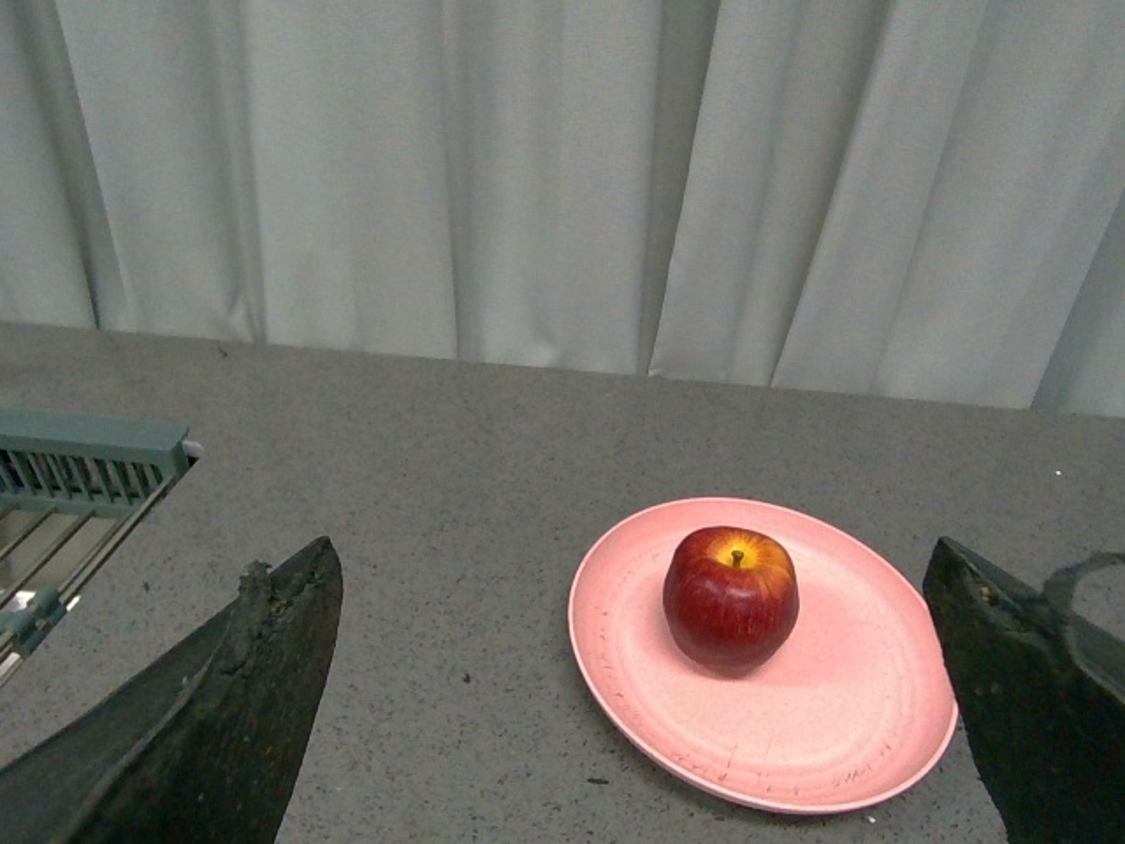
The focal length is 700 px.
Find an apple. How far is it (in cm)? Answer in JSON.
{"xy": [730, 596], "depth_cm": 37.5}
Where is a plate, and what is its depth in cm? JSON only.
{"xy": [863, 705], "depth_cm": 40.0}
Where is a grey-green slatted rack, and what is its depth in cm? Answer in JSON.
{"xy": [79, 477], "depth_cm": 62.5}
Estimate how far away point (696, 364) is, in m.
0.718
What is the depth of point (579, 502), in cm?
55.3
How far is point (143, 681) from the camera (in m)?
0.070
